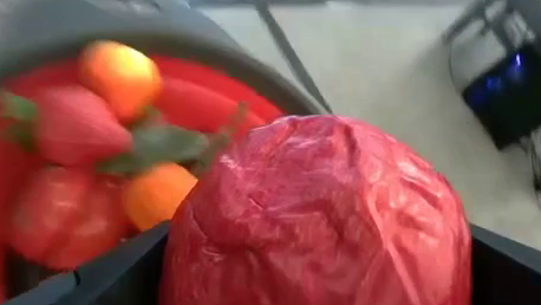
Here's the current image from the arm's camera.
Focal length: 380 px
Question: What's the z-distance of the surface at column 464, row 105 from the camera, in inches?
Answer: 89.9 in

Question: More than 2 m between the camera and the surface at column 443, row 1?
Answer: yes

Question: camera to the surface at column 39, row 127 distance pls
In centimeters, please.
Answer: 16.0 cm

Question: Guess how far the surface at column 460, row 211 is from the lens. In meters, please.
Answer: 0.086 m

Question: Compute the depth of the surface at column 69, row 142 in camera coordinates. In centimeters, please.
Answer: 16.0 cm

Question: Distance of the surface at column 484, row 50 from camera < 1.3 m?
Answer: no

